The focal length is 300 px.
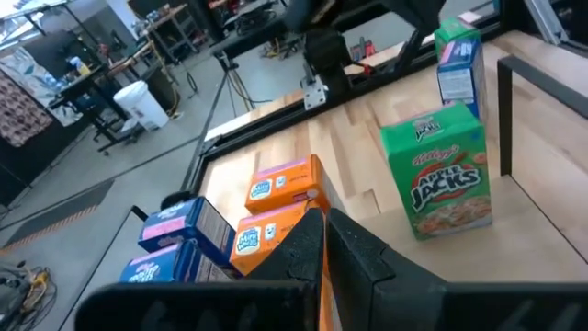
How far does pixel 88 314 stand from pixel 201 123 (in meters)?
3.63

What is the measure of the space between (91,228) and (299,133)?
288.4 cm

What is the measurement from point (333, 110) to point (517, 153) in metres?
0.36

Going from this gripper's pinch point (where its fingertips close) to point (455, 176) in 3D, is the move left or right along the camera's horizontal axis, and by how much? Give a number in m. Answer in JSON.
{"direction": "right", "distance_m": 0.121}

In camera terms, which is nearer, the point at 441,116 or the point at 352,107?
the point at 441,116

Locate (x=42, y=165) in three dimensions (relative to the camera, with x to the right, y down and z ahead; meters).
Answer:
(-4.002, -0.037, 4.638)

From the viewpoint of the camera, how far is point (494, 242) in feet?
0.88

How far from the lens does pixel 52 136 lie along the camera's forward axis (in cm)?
492.8

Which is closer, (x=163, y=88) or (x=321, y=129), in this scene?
(x=321, y=129)

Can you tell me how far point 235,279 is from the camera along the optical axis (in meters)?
0.32

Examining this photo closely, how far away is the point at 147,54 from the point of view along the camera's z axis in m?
4.93

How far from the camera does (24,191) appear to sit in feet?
14.39

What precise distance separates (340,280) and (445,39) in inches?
17.60

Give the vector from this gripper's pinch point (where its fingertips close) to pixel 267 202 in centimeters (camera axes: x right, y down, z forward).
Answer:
(-3.6, 1.2, 15.6)

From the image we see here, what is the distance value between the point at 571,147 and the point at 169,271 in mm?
458

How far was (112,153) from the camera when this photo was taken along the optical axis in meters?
4.07

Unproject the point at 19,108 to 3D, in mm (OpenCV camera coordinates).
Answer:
(-4334, -928, 4611)

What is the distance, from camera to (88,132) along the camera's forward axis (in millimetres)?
5420

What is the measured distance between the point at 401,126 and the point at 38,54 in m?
4.39

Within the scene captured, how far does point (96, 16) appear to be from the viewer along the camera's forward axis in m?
4.49

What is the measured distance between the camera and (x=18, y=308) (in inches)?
87.56

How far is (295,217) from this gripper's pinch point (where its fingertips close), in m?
0.12

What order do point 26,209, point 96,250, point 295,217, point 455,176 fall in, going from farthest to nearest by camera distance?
1. point 26,209
2. point 96,250
3. point 455,176
4. point 295,217

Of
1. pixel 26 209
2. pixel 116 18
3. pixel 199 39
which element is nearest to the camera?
pixel 26 209

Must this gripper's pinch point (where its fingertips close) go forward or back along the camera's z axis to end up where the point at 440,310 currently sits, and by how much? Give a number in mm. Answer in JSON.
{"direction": "back", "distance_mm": 74}

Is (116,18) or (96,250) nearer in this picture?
(96,250)

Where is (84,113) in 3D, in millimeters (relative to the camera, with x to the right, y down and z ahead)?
(-2778, -718, 3866)
